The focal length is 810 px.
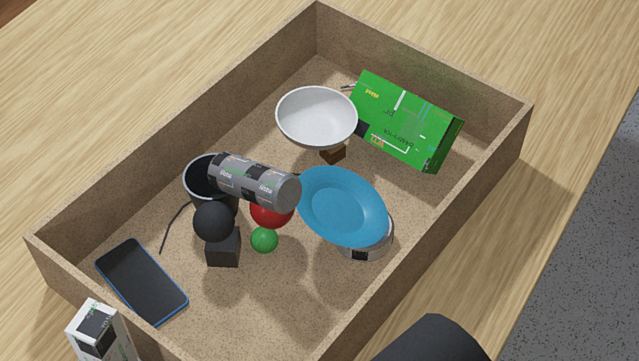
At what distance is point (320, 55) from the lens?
4.551 feet

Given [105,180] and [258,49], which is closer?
[105,180]

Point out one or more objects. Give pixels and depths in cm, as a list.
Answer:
- ball (213, 222): 105.6 cm
- phone (142, 282): 109.9 cm
- block (224, 251): 108.9 cm

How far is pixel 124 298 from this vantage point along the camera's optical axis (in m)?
1.084

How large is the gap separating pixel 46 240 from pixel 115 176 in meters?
0.125

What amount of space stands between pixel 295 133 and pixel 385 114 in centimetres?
13.6

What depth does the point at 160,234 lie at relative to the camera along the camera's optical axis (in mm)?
1158

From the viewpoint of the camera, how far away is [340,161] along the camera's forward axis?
1.241m

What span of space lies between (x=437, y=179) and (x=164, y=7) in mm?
618

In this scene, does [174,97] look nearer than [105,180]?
No

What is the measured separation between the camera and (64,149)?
126.6 cm

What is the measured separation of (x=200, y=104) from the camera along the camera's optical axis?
3.864 feet

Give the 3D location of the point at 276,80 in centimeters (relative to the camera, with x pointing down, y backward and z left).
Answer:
(-16.4, -132.4, 7.1)

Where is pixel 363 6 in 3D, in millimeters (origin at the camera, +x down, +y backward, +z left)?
(-319, -1477, -81)

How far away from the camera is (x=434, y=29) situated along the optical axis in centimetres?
143.6

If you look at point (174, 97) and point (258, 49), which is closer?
point (258, 49)

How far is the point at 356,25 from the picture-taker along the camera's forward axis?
50.26 inches

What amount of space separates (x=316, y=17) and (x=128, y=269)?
1.696ft
